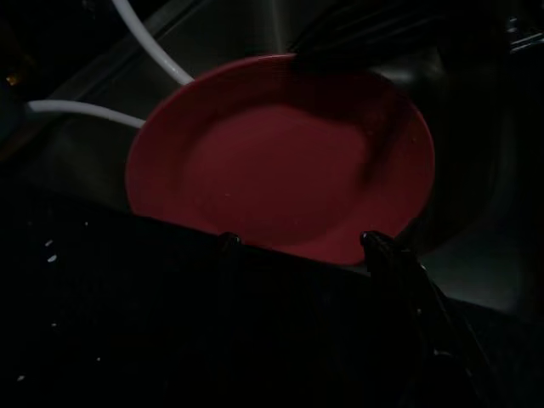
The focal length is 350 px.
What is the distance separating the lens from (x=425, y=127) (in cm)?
16.9

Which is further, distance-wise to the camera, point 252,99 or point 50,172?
point 50,172

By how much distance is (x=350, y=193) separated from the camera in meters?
0.206

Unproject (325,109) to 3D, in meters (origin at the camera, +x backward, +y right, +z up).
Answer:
(-0.178, 0.026, 0.047)

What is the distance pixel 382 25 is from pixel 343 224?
11.0 cm

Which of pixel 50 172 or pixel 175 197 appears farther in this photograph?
pixel 50 172

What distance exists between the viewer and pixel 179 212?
20.0 centimetres

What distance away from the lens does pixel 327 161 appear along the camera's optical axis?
0.198 metres

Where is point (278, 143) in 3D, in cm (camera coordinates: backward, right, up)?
(-19.1, 0.2, 3.1)

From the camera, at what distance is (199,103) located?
0.553ft

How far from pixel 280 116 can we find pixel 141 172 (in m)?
0.078

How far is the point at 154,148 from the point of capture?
174 millimetres

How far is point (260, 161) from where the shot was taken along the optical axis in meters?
0.195

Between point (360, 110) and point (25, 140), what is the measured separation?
0.251 metres

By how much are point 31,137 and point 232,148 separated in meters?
0.183

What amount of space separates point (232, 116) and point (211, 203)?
55 millimetres

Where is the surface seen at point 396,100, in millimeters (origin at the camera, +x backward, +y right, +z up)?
(-165, 59, 48)

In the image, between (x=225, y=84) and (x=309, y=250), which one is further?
(x=309, y=250)

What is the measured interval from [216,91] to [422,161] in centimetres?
11.1

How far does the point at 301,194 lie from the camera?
0.206 meters

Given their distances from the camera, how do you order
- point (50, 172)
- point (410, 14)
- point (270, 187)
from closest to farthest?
point (410, 14)
point (270, 187)
point (50, 172)

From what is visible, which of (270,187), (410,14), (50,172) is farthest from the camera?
(50,172)

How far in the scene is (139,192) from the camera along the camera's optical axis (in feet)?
0.596
